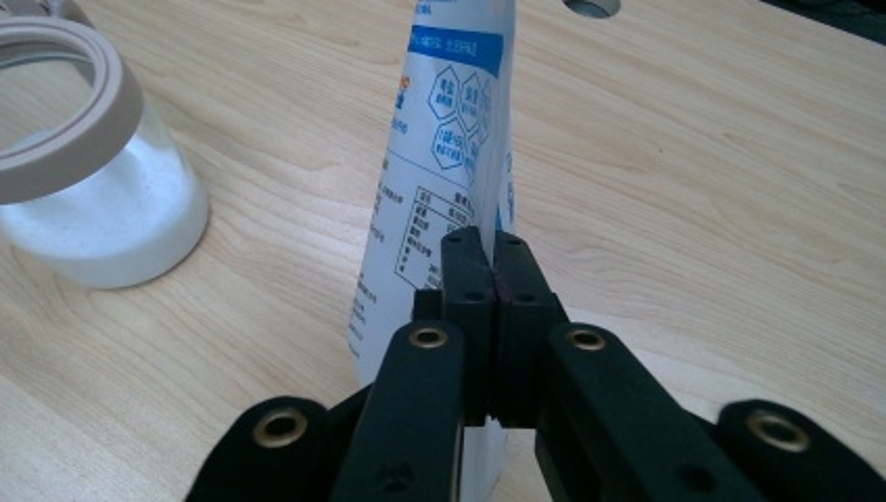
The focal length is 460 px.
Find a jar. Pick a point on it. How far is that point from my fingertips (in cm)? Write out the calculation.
Where the fingertips would meet: pixel (478, 277), depth ≈ 11.2 cm
Jar: pixel (103, 193), depth ≈ 17.4 cm
Forward = object depth - fingertip depth = 17.4 - 11.2 = 6.2 cm
Right of the fingertips ≈ -14.0 cm
Down from the fingertips ≈ -2.9 cm
Distance = sqrt(forward^2 + right^2 + down^2) = sqrt(6.2^2 + (-14.0)^2 + (-2.9)^2) = 15.6 cm
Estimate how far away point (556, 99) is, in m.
0.307
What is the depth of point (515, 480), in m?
0.195
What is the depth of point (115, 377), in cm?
20.3
